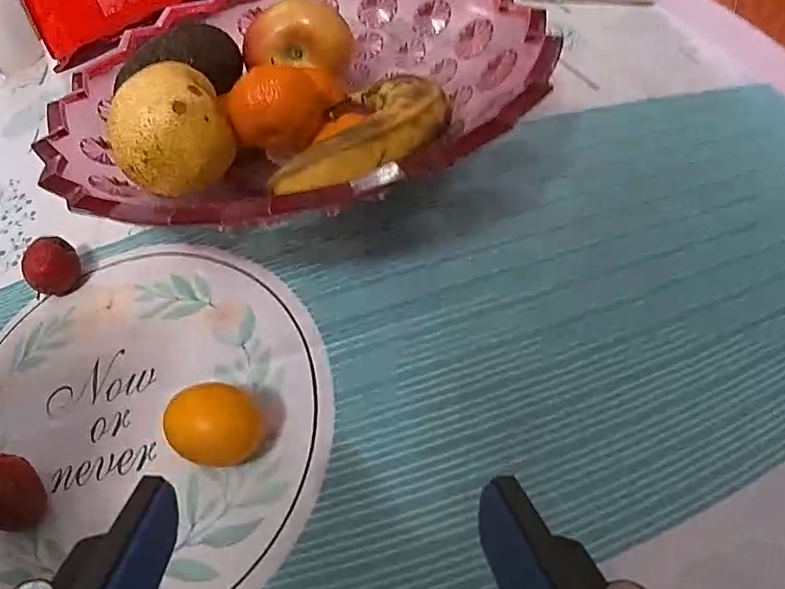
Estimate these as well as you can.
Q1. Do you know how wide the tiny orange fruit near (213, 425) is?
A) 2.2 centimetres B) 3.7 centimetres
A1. B

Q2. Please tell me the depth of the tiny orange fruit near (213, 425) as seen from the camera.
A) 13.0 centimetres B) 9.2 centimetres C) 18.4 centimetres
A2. C

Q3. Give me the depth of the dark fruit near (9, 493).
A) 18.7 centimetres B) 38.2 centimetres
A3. A

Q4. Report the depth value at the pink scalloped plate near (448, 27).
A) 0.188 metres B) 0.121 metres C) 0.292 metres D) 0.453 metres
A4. C

